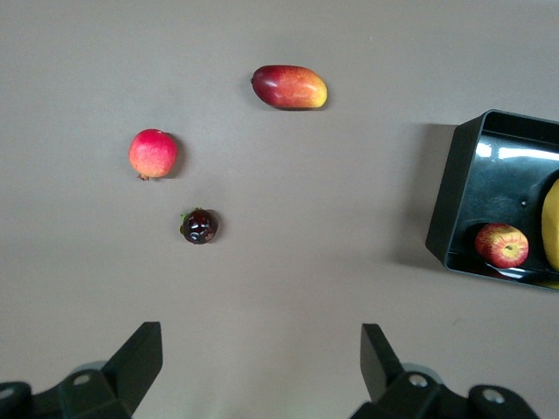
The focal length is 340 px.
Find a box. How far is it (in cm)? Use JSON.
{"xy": [501, 170], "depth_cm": 58.0}
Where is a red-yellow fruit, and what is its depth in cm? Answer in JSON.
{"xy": [284, 86], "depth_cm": 52.0}
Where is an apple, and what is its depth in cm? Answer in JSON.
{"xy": [501, 243], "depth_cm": 53.6}
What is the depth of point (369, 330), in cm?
14.1
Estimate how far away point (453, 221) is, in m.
0.505
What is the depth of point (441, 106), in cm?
56.9
